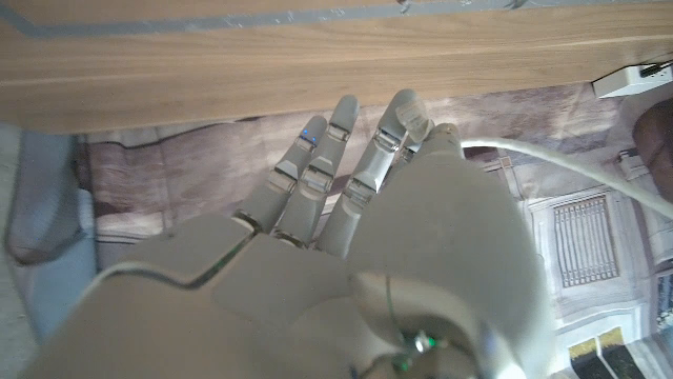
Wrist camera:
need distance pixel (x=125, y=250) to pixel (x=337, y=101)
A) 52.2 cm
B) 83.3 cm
A
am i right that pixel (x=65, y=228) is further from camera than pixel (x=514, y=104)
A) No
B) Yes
A
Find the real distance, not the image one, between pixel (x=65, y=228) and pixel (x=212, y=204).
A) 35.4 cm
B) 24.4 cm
B
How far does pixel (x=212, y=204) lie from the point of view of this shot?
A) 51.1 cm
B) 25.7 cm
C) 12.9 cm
A
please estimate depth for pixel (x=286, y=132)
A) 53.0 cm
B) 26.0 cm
A
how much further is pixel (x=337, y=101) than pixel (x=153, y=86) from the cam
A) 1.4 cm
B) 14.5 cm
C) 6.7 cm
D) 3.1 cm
B
